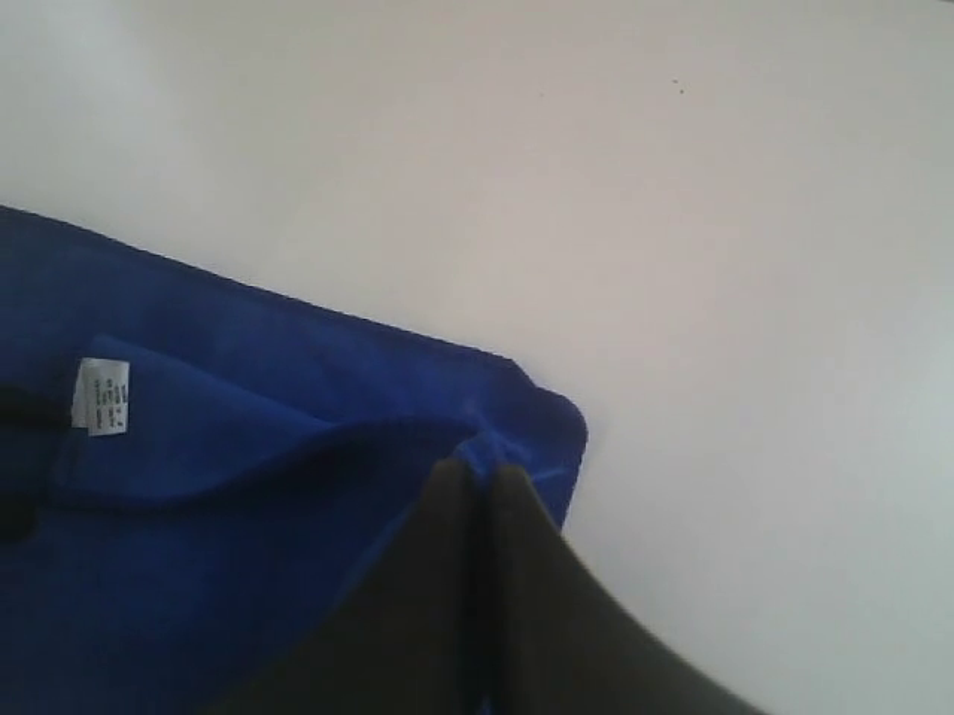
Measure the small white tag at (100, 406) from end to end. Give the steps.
True span ~ 3.1 cm
Opposite edges: (99, 436), (102, 360)
Span in pixels = sqrt((102 - 99)**2 + (436 - 360)**2) = 76 px
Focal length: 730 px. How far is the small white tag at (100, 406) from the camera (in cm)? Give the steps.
Distance = focal length * true span / span in pixels = 730 * 3.1 / 76 = 29.8 cm
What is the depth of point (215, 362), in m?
0.29
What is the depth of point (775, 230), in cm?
30.6
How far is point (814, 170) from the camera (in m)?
0.32
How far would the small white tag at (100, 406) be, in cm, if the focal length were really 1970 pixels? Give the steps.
Distance = focal length * true span / span in pixels = 1970 * 3.1 / 76 = 80.4 cm
